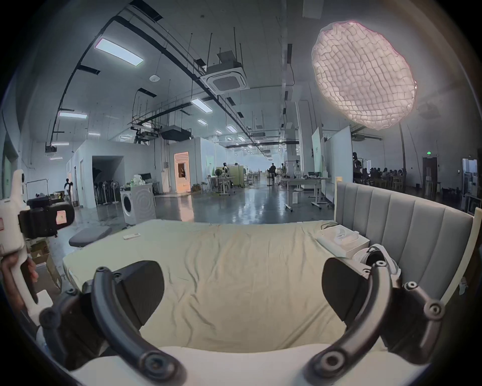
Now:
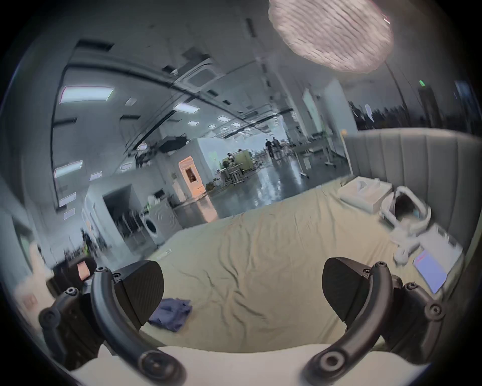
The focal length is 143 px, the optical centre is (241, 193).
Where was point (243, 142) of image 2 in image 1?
[242, 158]
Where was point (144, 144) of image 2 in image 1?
[149, 124]
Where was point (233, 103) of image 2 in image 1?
[245, 117]
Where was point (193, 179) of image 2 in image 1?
[183, 175]
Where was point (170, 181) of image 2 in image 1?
[160, 169]
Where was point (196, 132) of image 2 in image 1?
[202, 132]
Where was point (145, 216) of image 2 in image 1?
[125, 192]
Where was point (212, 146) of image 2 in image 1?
[211, 150]
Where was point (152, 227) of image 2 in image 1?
[128, 205]
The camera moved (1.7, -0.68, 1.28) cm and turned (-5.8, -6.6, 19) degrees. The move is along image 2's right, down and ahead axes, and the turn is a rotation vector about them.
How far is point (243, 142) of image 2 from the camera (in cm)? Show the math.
In image 1: (242, 158)
Lens distortion: small
Corrected for the turn = (242, 158) rotated by (5.8, 6.6, -19) degrees = (244, 141)
Parallax in x = 244 − 243 = 1 px, too small to triangulate
Depth ≈ 720.4 cm
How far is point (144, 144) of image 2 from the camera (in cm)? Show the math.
In image 1: (149, 124)
Lens distortion: too large to triangulate
Depth ≈ 610.1 cm
